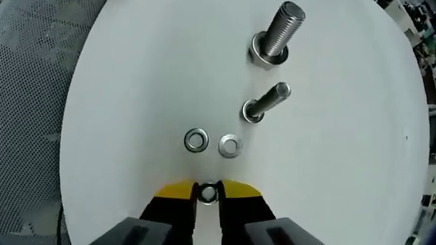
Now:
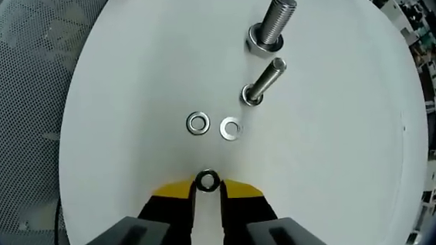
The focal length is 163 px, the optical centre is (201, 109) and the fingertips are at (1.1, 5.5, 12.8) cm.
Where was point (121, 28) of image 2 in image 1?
[119, 33]
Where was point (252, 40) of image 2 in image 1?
[255, 51]
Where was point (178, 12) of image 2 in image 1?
[178, 17]
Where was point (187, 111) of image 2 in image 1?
[185, 127]
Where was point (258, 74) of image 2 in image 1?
[260, 93]
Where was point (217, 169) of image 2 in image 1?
[217, 180]
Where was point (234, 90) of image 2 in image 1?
[234, 106]
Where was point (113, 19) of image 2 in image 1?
[111, 21]
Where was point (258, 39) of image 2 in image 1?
[262, 50]
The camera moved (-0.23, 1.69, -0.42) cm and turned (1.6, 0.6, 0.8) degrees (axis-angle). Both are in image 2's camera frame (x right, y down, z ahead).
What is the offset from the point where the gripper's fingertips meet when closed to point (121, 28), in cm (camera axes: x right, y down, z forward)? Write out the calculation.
In image 1: (119, 33)
Lens distortion: too large to triangulate
Depth ≈ 16.1 cm
Right of the camera ≈ -9.7 cm
Down from the camera ≈ -9.8 cm
Offset = (right, down, depth) - fingertips = (-9.7, -9.8, 16.1) - (1.1, 5.5, 12.8) = (-10.8, -15.3, 3.3) cm
Between the fingers? no
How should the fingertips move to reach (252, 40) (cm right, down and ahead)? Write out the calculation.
In image 1: (255, 51)
Lens distortion: too large to triangulate
Depth ≈ 13.9 cm
Right of the camera ≈ 4.8 cm
Down from the camera ≈ -6.5 cm
Offset = (right, down, depth) - fingertips = (4.8, -6.5, 13.9) - (1.1, 5.5, 12.8) = (3.7, -12.0, 1.1) cm
Between the fingers? no
